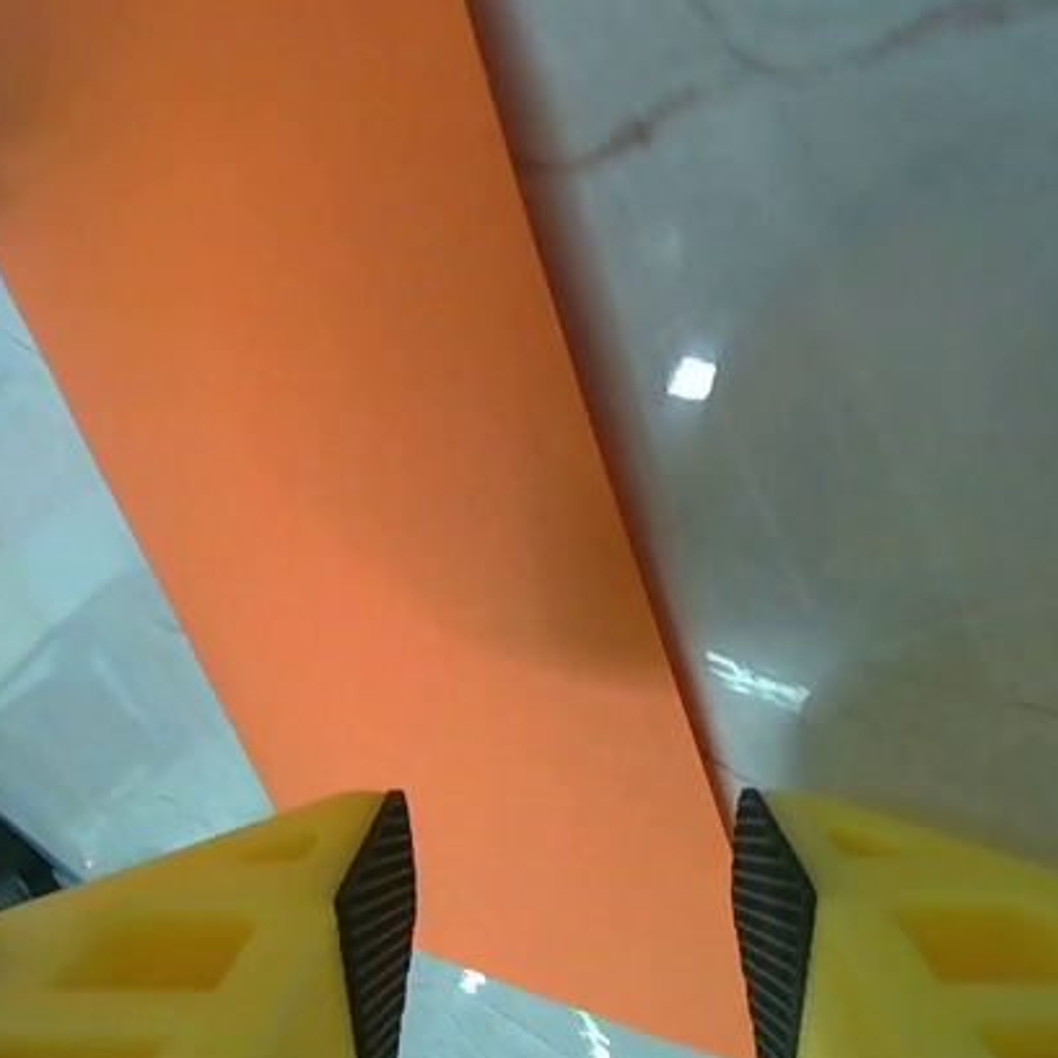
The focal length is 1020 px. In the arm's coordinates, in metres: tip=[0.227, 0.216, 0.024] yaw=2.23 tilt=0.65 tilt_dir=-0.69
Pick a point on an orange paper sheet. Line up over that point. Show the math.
Orange paper sheet: at (185, 53)
Where the gripper would land: (660, 737)
Gap right in the image ≈ -0.054 m
Gap up in the image ≈ 0.059 m
Image right, in the arm's axes = (cos(yaw), sin(yaw)) = (cos(2.23), sin(2.23)) = (-0.612, 0.790)
Image up, in the arm's axes = (-sin(yaw), cos(yaw)) = (-0.790, -0.612)
Move = gap right × image right + gap up × image up = -0.054 × (-0.612, 0.790) + 0.059 × (-0.790, -0.612) = (-0.014, -0.079) m
Target = tip + move = (0.227, 0.216) + (-0.014, -0.079) = (0.213, 0.137) m
Length of the move = √((-0.014)² + (-0.079)²) = 0.080 m
Lined up to begin with (within 0.02 m)? 0.080 ≥ 0.02, so no
